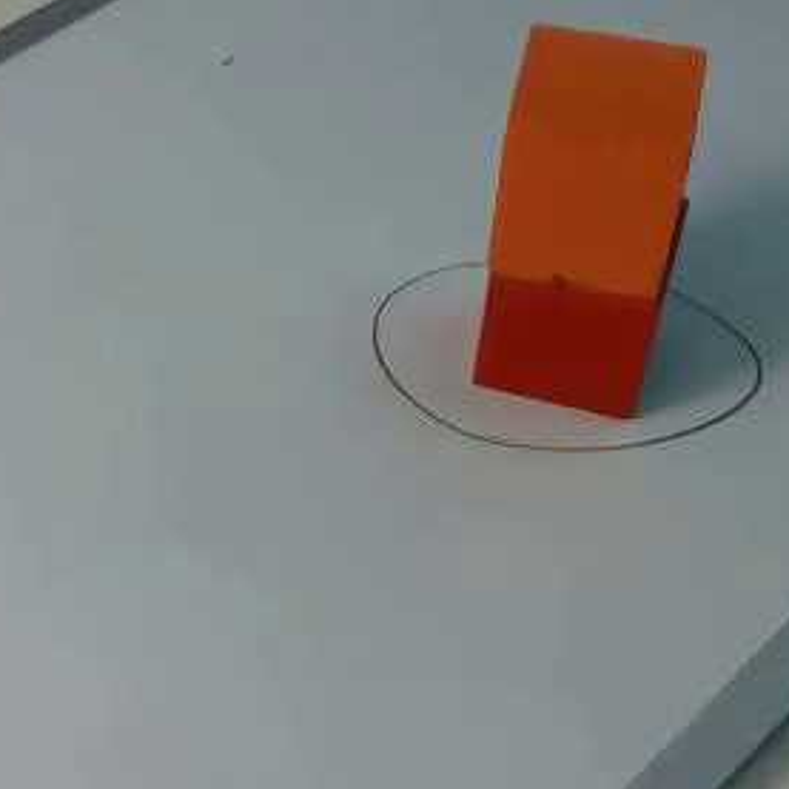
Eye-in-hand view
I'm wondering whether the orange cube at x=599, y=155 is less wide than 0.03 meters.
no

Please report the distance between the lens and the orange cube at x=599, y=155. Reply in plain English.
The scene depth at the orange cube at x=599, y=155 is 0.469 meters.

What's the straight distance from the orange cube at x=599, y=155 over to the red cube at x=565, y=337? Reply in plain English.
The real-world distance between the orange cube at x=599, y=155 and the red cube at x=565, y=337 is approximately 0.064 meters.

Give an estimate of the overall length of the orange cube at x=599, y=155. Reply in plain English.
The estimated length of the orange cube at x=599, y=155 is 0.111 meters.

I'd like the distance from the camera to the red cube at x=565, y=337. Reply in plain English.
The red cube at x=565, y=337 lies at roughly 0.516 meters from the camera.

